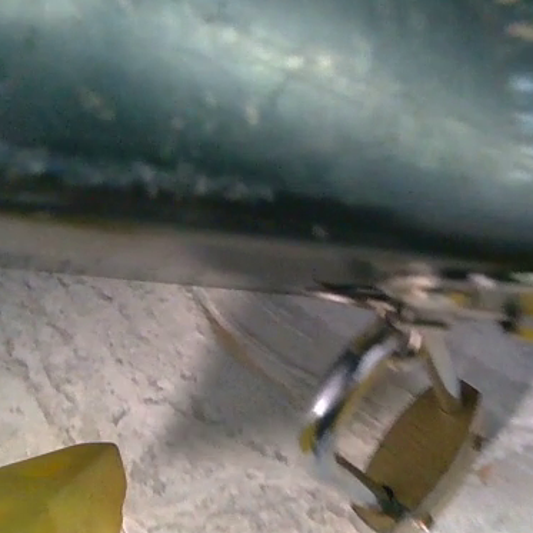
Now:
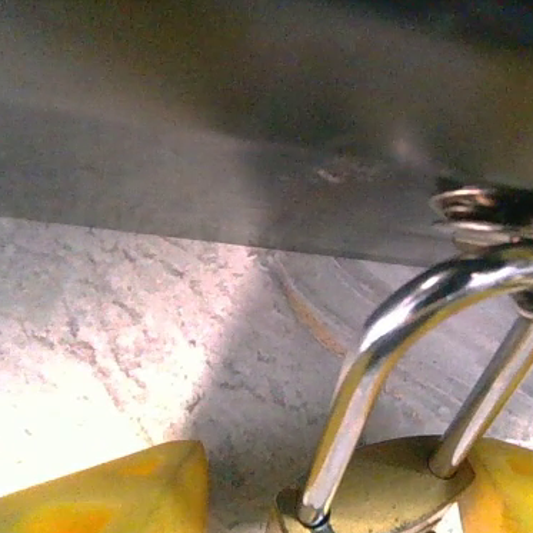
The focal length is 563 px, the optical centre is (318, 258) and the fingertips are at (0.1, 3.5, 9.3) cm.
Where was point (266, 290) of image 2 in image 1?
[190, 314]
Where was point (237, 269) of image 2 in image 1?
[163, 295]
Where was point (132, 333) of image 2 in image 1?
[63, 352]
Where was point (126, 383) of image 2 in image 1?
[56, 397]
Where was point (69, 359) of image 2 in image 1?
[4, 375]
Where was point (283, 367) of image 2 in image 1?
[204, 385]
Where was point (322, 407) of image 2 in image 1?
[240, 423]
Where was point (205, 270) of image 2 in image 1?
[132, 296]
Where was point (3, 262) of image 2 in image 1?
out of view
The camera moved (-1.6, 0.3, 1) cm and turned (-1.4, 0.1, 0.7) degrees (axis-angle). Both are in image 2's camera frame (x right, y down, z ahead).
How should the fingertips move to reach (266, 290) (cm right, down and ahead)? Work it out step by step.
Match in image 1: (190, 314)
Lens distortion: small
Without the rotation = (190, 314) rotated by (1.4, -0.1, -0.7) degrees = (190, 302)
Parallax in x = 190 - 266 = -76 px
Pixels from centre = 190 - 318 = -128 px
Depth = (focal length * move right - pixels from centre * move ahead) / parallax = (563 * (-1.6) - (-128) * 1) / (-76) = (-900.8 - (-128)) / (-76) = -772.8 / (-76) = 10.2 cm
Right of the camera = (x - centre x) * depth / focal length = (266 - 318) * 10.2 / 563 = -0.9 cm
Down from the camera = (y - centre y) * depth / focal length = (290 - 258) * 10.2 / 563 = 0.6 cm
Offset = (right, down, depth) - fingertips = (-0.9, 0.6, 10.2) - (0.1, 3.5, 9.3) = (-1.0, -2.9, 0.9) cm
If I closed now, would that point be between the fingertips? no
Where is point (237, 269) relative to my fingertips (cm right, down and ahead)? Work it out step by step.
Match in image 1: (163, 295)
Lens distortion: small
Without the rotation = (163, 295) rotated by (1.4, -0.1, -0.7) degrees = (163, 283)
Parallax in x = 163 - 237 = -74 px
Pixels from centre = 163 - 318 = -155 px
Depth = (focal length * move right - pixels from centre * move ahead) / parallax = (563 * (-1.6) - (-155) * 1) / (-74) = (-900.8 - (-155)) / (-74) = -745.8 / (-74) = 10.1 cm
Right of the camera = (x - centre x) * depth / focal length = (237 - 318) * 10.1 / 563 = -1.5 cm
Down from the camera = (y - centre y) * depth / focal length = (269 - 258) * 10.1 / 563 = 0.2 cm
Offset = (right, down, depth) - fingertips = (-1.5, 0.2, 10.1) - (0.1, 3.5, 9.3) = (-1.6, -3.3, 0.8) cm
If I closed now, would that point be between the fingertips? no
